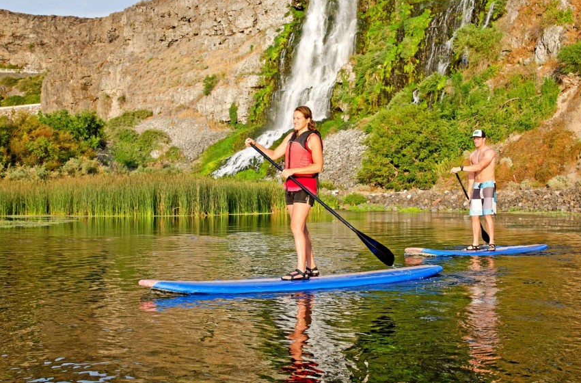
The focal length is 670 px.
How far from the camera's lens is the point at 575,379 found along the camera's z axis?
4.40 meters

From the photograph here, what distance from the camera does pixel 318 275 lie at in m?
8.73

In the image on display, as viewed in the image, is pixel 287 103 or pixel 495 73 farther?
pixel 287 103

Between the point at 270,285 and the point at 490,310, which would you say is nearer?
the point at 490,310

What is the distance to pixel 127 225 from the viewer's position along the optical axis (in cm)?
1939

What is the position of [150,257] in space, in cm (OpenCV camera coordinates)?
(-241, 114, 1151)

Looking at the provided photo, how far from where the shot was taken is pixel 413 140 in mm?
33927

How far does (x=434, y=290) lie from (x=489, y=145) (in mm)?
25517

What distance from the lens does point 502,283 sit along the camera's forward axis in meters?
8.44

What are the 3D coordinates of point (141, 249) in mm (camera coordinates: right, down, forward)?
(-2842, 1112, 12707)

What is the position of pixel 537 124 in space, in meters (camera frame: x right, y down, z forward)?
(11.70, -3.15, 31.49)

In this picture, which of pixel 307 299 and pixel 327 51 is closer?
pixel 307 299

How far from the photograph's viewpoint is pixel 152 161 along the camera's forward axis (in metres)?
58.4

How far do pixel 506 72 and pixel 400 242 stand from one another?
24.1 m

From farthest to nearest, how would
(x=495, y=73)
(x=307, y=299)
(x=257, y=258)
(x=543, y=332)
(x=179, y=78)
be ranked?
(x=179, y=78), (x=495, y=73), (x=257, y=258), (x=307, y=299), (x=543, y=332)

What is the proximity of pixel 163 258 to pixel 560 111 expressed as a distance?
25480mm

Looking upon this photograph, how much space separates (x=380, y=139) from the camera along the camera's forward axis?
1391 inches

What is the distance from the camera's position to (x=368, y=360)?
4.93 m

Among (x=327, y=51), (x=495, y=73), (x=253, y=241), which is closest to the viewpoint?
(x=253, y=241)

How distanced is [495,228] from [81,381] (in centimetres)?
1520

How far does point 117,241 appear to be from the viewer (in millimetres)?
14502

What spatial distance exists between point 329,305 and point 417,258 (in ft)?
14.1

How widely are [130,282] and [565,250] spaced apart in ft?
25.8
